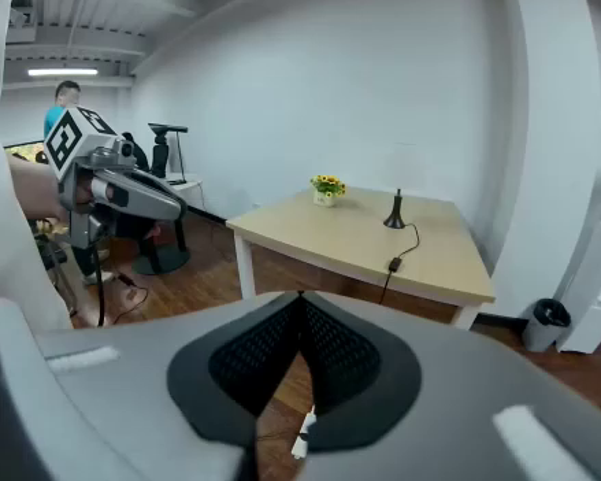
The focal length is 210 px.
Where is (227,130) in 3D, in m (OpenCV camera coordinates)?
(-0.797, -1.140, 1.931)

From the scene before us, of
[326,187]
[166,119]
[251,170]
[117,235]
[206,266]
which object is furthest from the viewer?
[166,119]

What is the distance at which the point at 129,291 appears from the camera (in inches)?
54.67

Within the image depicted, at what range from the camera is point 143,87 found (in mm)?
2632

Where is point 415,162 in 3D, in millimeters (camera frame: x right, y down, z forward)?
(436, -278, 670)

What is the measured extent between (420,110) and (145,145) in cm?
446.0

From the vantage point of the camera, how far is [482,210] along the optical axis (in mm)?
1095

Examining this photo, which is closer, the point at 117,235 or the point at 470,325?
the point at 117,235

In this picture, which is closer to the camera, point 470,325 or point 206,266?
point 470,325

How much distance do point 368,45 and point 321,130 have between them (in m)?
0.728

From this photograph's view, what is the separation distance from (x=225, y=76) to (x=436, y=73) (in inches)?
78.34

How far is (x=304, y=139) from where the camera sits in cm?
153.3

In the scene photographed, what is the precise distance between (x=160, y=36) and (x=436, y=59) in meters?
3.776

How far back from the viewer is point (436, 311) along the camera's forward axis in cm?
133.6

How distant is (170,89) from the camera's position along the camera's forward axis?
7.250 feet

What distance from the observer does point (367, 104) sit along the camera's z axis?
1179mm

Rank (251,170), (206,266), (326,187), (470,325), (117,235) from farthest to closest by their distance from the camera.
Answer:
1. (251,170)
2. (206,266)
3. (326,187)
4. (470,325)
5. (117,235)

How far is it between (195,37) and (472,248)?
336.3cm

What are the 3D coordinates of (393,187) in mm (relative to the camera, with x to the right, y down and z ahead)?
(354, -192, 718)

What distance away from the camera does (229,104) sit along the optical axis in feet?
5.839

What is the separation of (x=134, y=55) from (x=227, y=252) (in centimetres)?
449.1

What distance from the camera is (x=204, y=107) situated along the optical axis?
198.3cm

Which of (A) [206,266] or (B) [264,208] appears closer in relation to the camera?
(B) [264,208]
